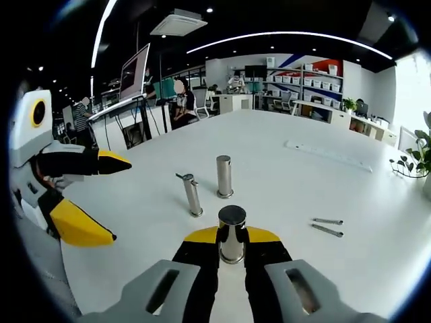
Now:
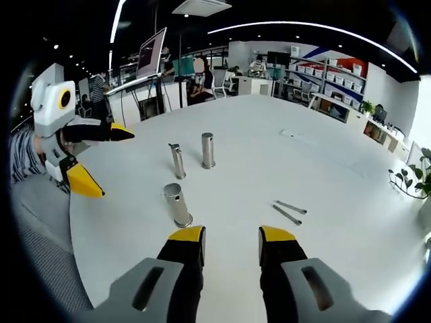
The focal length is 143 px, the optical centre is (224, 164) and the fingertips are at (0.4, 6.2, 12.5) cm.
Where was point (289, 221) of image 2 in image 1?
[331, 235]
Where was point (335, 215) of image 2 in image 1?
[365, 217]
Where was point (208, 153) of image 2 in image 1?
[226, 180]
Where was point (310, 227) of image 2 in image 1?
[350, 236]
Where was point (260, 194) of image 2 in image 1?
[295, 215]
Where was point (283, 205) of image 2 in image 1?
[321, 222]
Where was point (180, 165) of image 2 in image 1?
[195, 199]
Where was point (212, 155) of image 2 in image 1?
[230, 181]
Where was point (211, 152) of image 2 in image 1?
[228, 178]
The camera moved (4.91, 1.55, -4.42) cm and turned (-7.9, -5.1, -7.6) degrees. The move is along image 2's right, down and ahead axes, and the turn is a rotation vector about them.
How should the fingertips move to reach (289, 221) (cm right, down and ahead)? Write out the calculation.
Same point in image 1: (331, 235)
Lens distortion: too large to triangulate
Estimated depth ≈ 17.7 cm
Right of the camera ≈ 9.3 cm
Down from the camera ≈ 8.0 cm
Offset = (right, down, depth) - fingertips = (9.3, 8.0, 17.7) - (0.4, 6.2, 12.5) = (8.9, 1.8, 5.2) cm
Would closing now pinch that exact spot? no
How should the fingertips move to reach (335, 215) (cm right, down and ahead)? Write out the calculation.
Same point in image 1: (365, 217)
Lens distortion: too large to triangulate
Estimated depth ≈ 17.4 cm
Right of the camera ≈ 18.7 cm
Down from the camera ≈ 8.6 cm
Offset = (right, down, depth) - fingertips = (18.7, 8.6, 17.4) - (0.4, 6.2, 12.5) = (18.3, 2.4, 4.9) cm
Would closing now pinch that exact spot? no
